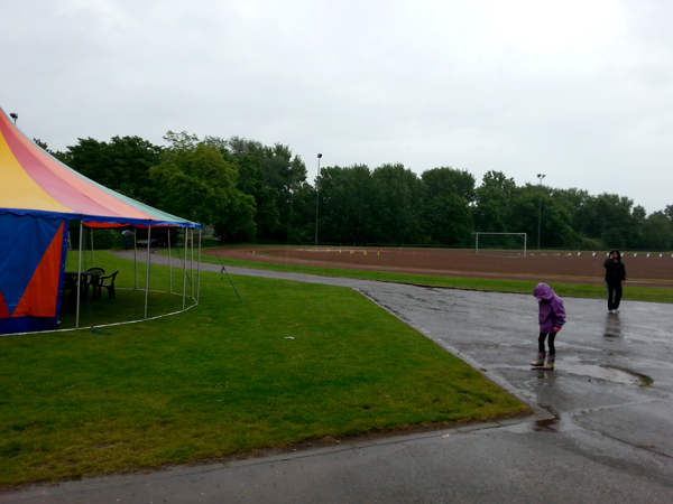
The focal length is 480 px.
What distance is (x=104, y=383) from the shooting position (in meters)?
6.51

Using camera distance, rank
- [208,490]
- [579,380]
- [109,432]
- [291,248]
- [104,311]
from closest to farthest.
[208,490], [109,432], [579,380], [104,311], [291,248]

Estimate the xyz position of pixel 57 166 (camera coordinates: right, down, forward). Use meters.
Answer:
(-7.21, -2.22, 12.48)

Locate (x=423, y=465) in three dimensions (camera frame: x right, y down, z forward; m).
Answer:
(0.80, 1.97, 4.45)

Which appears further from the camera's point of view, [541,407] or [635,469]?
[541,407]

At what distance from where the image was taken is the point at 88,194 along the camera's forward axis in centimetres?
1145

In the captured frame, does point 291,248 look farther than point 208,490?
Yes

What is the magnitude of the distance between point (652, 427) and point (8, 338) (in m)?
10.3

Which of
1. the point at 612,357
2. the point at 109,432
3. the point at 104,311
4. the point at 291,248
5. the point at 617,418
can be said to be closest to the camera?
the point at 109,432

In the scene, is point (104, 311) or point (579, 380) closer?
point (579, 380)

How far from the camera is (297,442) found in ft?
15.9

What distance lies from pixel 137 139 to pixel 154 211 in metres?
53.7

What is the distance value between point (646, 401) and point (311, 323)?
6.61 meters

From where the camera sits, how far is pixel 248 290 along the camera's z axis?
55.4 ft

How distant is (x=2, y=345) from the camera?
8469 millimetres

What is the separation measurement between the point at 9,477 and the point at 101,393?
2.13 m

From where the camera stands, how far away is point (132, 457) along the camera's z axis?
4410 millimetres

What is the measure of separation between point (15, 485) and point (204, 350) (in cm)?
455

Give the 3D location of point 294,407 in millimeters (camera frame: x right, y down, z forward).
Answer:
(-501, 1851, 5750)

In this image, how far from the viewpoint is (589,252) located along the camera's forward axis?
2982 inches

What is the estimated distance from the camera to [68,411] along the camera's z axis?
5.46 metres

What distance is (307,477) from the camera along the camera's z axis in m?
4.16

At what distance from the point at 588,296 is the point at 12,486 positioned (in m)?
18.9
